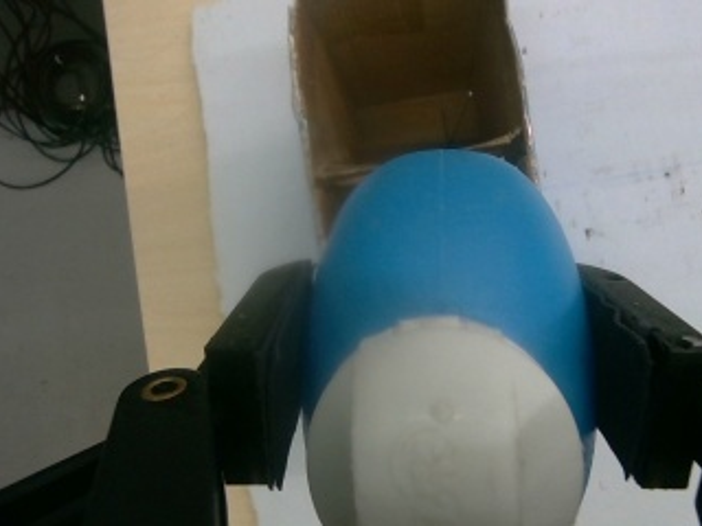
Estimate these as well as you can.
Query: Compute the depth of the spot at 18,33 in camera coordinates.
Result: 1137 millimetres
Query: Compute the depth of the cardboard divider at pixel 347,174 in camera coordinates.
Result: 234 millimetres
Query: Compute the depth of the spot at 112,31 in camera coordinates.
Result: 454 millimetres
